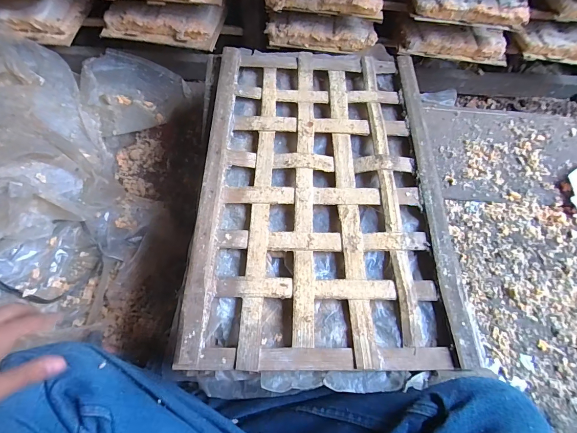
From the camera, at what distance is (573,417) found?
0.504m

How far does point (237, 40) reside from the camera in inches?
27.91

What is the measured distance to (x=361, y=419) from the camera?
35.3 centimetres

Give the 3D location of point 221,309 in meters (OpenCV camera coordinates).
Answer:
(-0.080, 0.112, 0.387)

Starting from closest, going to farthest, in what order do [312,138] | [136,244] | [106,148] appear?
[312,138] → [136,244] → [106,148]

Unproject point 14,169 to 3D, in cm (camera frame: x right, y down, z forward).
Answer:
(-44.4, -7.6, 52.4)

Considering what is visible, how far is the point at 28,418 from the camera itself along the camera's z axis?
313mm

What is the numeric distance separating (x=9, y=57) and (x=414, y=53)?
31.59 inches

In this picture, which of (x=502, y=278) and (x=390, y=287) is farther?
(x=502, y=278)

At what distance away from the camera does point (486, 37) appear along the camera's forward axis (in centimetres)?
66.9

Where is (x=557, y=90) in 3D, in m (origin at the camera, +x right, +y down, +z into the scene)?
(0.685, -0.320, 0.825)

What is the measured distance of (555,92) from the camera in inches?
32.53

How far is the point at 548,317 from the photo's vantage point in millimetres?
572

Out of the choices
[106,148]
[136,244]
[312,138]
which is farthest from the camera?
[106,148]

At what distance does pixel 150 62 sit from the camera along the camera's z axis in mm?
726

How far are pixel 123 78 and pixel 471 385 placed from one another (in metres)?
0.829

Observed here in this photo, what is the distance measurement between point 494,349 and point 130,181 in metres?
0.742

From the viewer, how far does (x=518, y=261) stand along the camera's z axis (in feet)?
2.010

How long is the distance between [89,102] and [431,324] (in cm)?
73.9

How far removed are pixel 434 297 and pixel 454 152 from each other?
1.474 feet

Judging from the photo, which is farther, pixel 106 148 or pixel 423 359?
pixel 106 148

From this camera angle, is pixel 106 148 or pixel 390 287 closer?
pixel 390 287

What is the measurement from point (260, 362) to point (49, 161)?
0.497 meters
